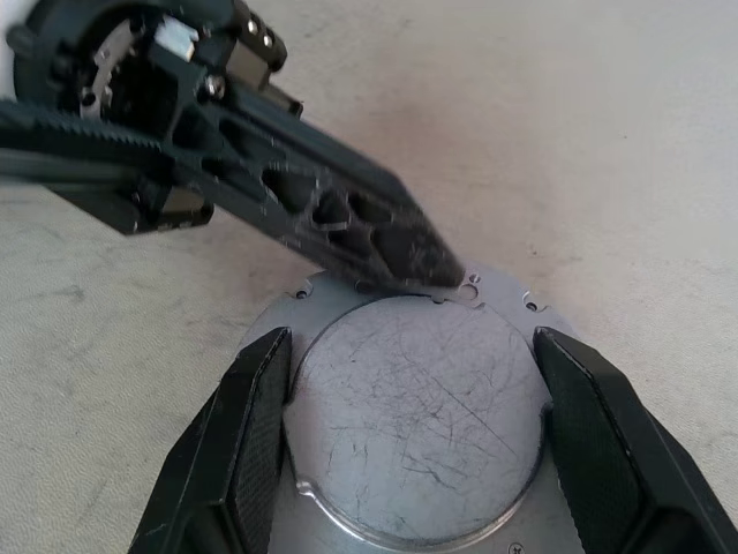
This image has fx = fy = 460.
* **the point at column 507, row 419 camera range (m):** 0.092
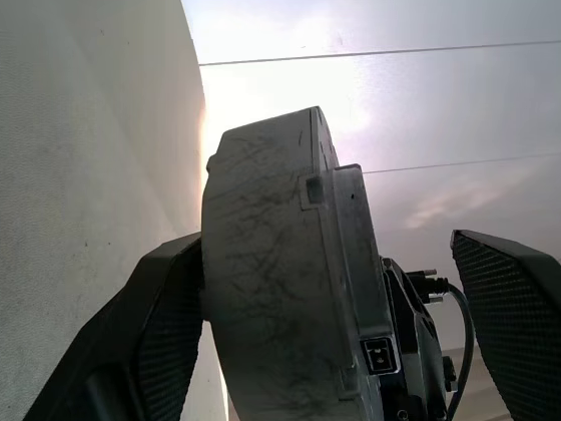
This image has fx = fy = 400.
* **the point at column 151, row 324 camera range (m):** 0.067
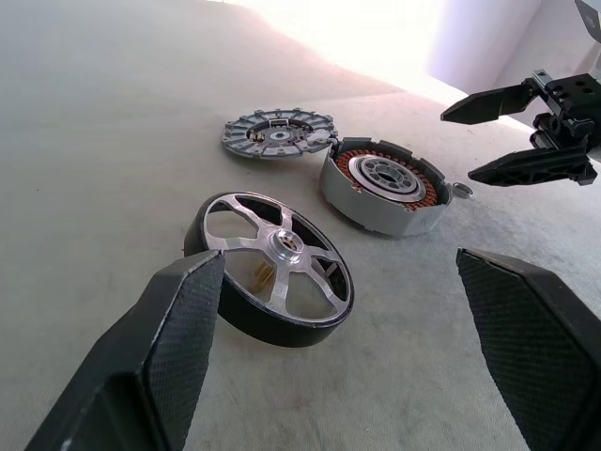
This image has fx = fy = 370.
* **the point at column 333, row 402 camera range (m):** 0.144
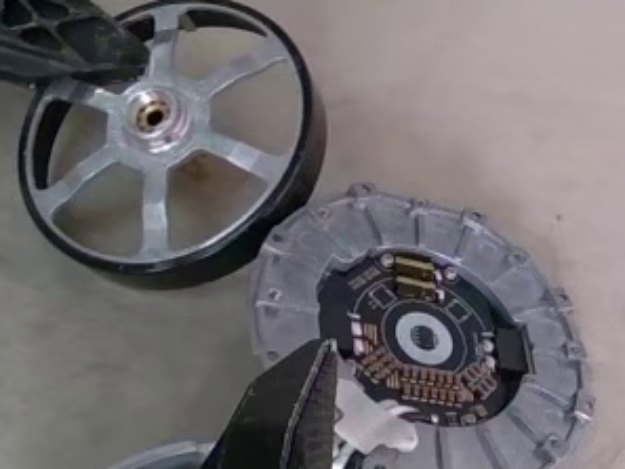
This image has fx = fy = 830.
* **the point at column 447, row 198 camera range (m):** 0.248
